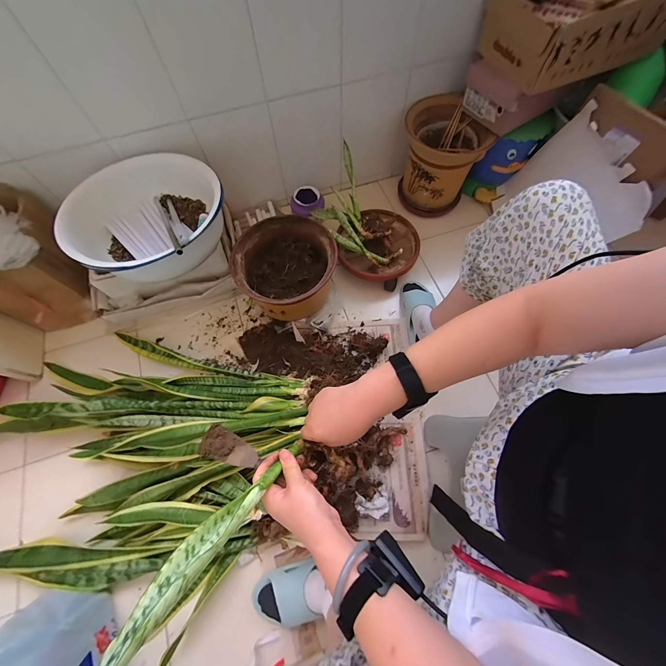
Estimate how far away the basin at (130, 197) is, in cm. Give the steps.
Endpoints: (55, 218), (222, 218)
Physical size: about 39.6 cm
Size in the image = 222 - 55 = 167 px
Focal length: about 290 px
Distance from the camera = focal length * physical size / size in the image = 290 * 39.6 / 167 = 68.8 cm
